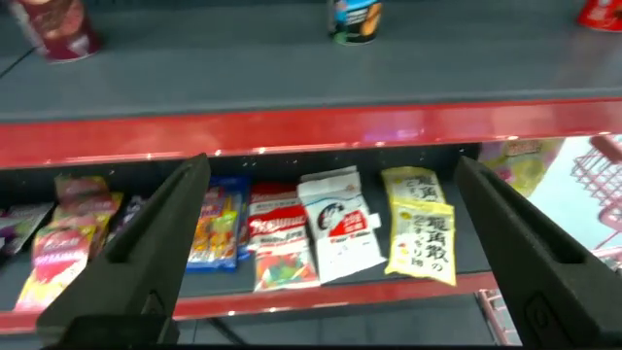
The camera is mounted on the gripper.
What is the length of the crisp bag at (331,195) at its widest or tallest, whichever is longer?
Options: 9.9 centimeters | 20.9 centimeters
Answer: 20.9 centimeters
Judging by the image, how wide do you think the crisp bag at (331,195) is?
Options: 6.3 centimeters | 3.1 centimeters | 1.5 centimeters | 12.8 centimeters
Answer: 12.8 centimeters
Find the depth of the crisp bag at (331,195).
Options: 69.7 centimeters | 47.5 centimeters | 32.4 centimeters | 22.1 centimeters
Answer: 69.7 centimeters
